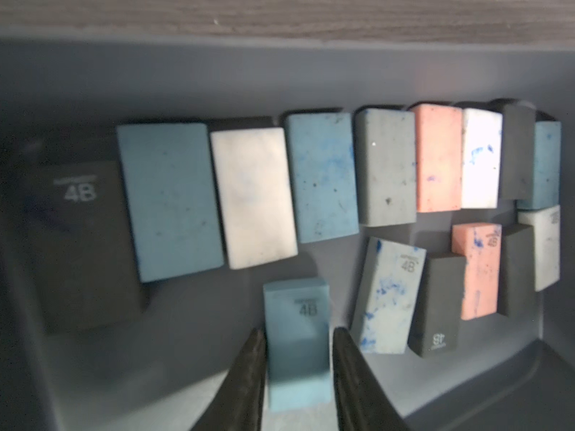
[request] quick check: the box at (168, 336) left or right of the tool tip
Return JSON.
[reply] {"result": "left"}
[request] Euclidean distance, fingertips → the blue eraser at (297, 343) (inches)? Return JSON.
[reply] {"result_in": 0.4}
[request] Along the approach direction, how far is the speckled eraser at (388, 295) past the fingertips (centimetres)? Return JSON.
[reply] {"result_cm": 1.3}
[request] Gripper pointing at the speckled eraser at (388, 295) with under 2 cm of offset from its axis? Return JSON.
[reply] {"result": false}
